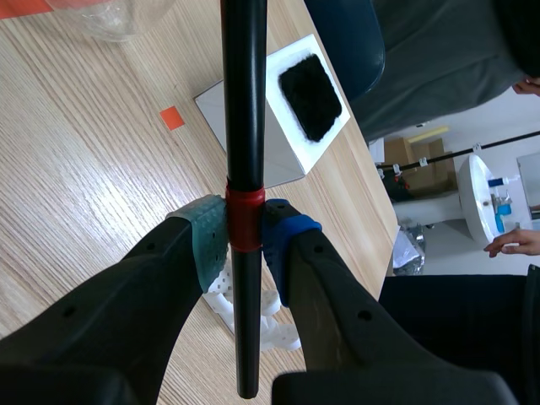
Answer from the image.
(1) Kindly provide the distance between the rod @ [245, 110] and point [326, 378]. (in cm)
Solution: Approx. 7.4 centimeters
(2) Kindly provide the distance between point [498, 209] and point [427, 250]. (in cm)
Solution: Approx. 55.2 centimeters
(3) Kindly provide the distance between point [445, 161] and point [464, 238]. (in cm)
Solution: Approx. 55.8 centimeters
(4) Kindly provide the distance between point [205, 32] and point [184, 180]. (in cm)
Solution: Approx. 17.5 centimeters
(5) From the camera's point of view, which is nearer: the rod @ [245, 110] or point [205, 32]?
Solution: The rod @ [245, 110]
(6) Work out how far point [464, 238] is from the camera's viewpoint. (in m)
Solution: Approx. 2.296 meters
